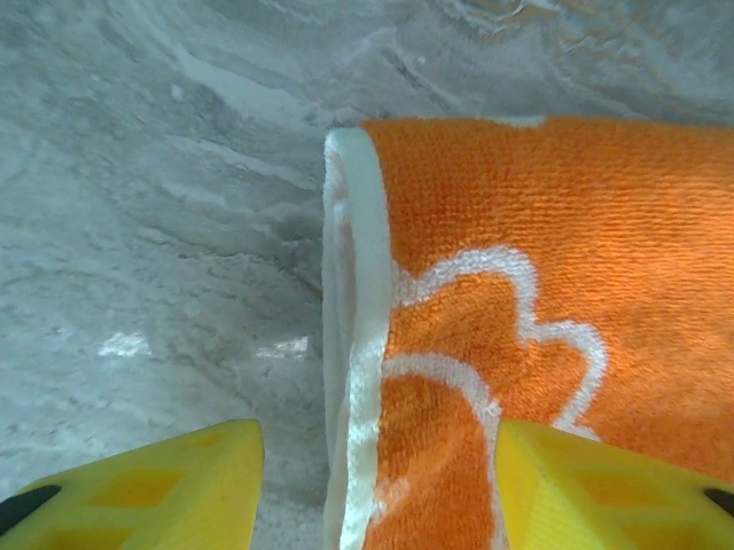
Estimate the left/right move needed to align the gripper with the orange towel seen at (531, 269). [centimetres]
Roughly 3.4 centimetres to the right.
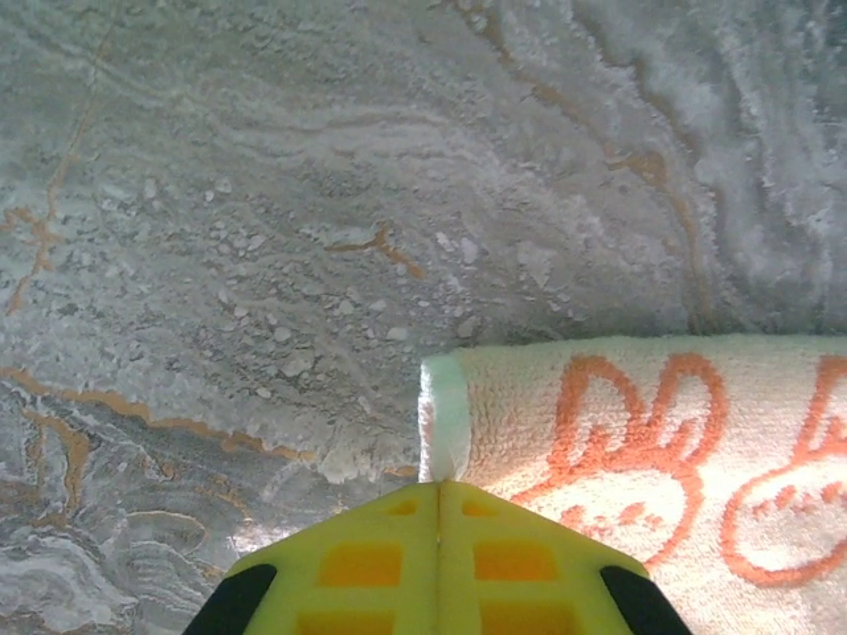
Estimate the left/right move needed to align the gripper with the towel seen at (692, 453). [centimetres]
Roughly 6.0 centimetres to the right.
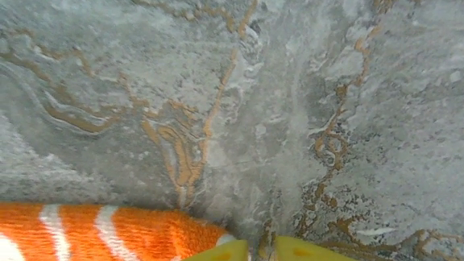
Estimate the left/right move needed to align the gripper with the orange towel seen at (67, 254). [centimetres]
Roughly 7.0 centimetres to the left.
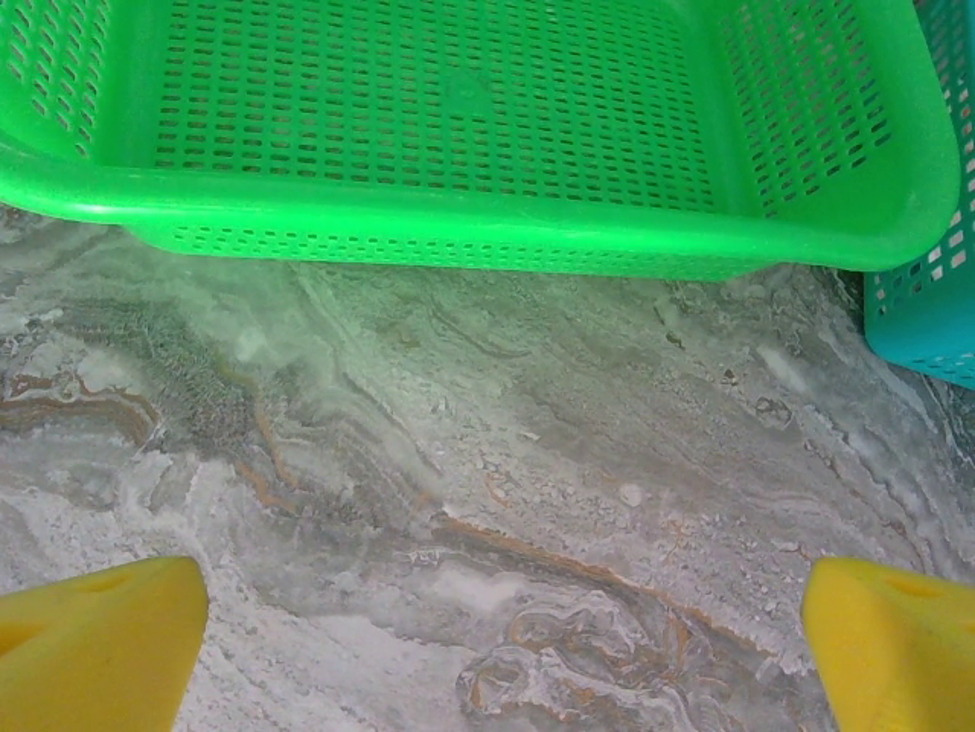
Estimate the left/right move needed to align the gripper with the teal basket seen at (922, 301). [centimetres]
Roughly 20.1 centimetres to the right.
